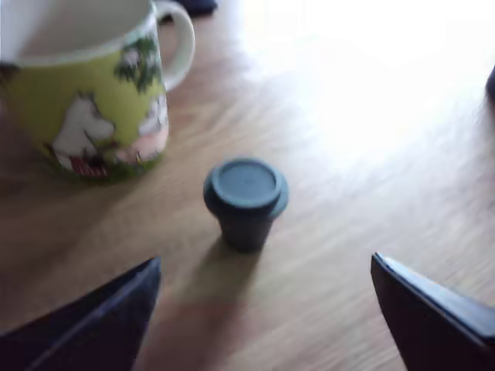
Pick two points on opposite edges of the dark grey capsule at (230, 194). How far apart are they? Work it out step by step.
True size ~ 3.4 cm
Opposite edges: (205, 179), (274, 220)
Apparent size = sqrt((274 - 205)**2 + (220 - 179)**2) = 80 px
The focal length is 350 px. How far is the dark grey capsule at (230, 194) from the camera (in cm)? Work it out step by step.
Distance = focal length * true size / apparent size = 350 * 3.4 / 80 = 14.9 cm
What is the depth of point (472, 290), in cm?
16.1
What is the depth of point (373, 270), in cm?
13.1
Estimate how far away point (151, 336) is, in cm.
14.5
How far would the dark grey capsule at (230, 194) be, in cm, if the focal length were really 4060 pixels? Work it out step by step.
Distance = focal length * true size / apparent size = 4060 * 3.4 / 80 = 172.6 cm
